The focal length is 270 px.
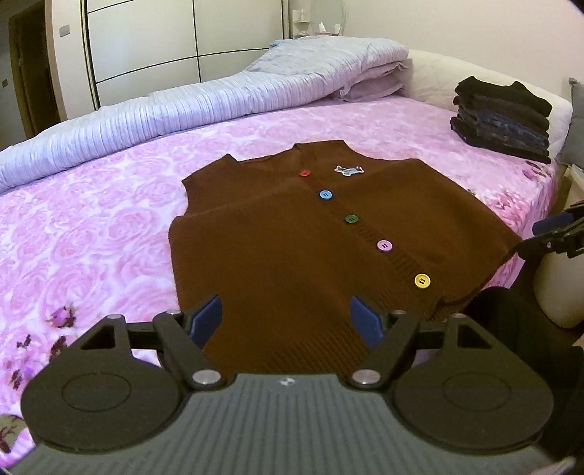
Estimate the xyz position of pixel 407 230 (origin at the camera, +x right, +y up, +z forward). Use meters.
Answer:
(0.156, 0.002, 0.332)

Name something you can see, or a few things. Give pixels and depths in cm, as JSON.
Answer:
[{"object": "brown knitted vest", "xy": [292, 234], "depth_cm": 32.7}, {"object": "pink floral bed", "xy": [91, 219], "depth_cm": 41.4}, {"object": "rolled lilac duvet", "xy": [183, 106], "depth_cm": 76.0}]

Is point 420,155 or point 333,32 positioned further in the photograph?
point 333,32

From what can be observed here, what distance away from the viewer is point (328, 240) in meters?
0.320

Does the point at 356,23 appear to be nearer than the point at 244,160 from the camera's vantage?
No

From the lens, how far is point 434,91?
1.011 m

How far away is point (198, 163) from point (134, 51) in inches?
67.16

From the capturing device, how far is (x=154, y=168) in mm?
573

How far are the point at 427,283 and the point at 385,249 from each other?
2.54 inches

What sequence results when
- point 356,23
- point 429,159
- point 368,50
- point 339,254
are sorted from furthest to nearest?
1. point 356,23
2. point 368,50
3. point 429,159
4. point 339,254

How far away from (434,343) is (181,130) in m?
0.889

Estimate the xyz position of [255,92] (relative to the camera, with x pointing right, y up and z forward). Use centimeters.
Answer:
(-11.1, 47.9, 84.2)

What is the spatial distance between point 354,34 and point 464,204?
168.5cm

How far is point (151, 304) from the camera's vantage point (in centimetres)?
26.0

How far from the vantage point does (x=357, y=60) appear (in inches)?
36.48

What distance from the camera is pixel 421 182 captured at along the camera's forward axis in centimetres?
42.0

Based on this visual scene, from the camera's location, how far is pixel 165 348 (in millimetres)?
74

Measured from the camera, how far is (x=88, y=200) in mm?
478
